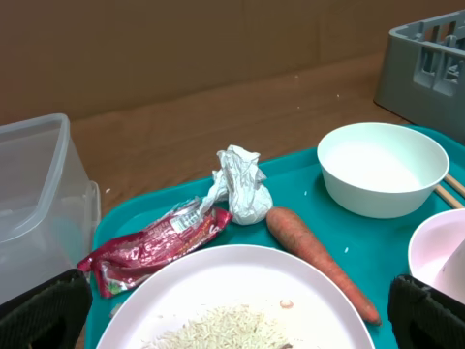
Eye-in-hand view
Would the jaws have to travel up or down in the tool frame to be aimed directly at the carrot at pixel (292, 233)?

down

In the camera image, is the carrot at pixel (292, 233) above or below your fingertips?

above

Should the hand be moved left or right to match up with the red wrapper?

left

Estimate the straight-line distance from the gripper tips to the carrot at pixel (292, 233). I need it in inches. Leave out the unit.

7.2

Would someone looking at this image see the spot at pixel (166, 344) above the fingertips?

no

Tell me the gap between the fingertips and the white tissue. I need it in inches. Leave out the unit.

8.1

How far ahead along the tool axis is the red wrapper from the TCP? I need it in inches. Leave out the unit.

5.6

